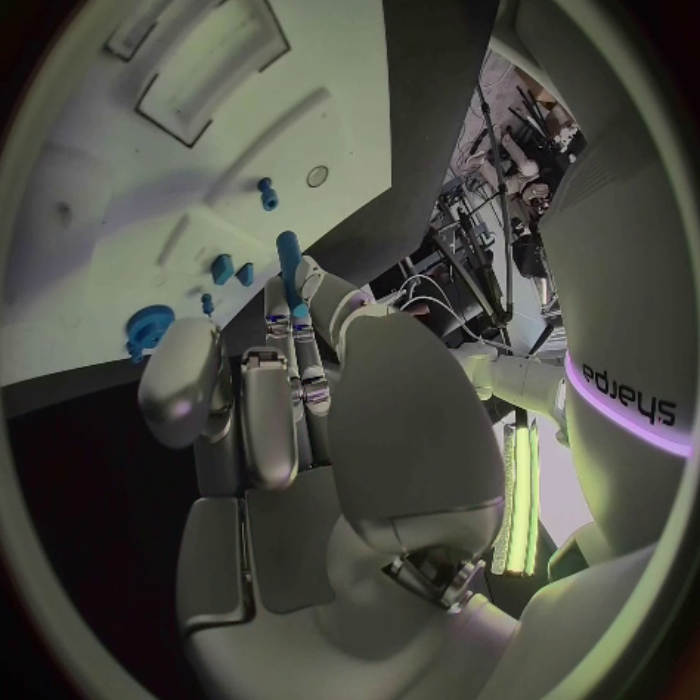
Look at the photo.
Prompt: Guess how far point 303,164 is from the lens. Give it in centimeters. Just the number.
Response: 13.7

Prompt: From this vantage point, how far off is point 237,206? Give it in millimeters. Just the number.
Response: 133

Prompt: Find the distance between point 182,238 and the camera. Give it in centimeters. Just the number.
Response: 12.2

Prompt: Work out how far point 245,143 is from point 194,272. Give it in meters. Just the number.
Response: 0.119

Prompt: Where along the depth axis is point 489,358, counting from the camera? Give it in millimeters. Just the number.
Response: 414

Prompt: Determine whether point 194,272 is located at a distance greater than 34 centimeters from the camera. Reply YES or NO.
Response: NO

